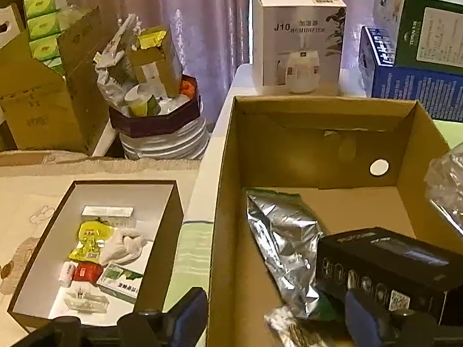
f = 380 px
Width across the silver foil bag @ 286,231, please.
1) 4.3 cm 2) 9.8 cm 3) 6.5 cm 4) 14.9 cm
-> 3
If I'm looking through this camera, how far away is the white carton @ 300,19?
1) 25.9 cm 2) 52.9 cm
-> 2
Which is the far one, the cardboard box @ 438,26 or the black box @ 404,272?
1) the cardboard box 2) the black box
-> 1
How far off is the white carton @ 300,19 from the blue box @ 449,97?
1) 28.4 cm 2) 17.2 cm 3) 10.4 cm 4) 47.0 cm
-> 1
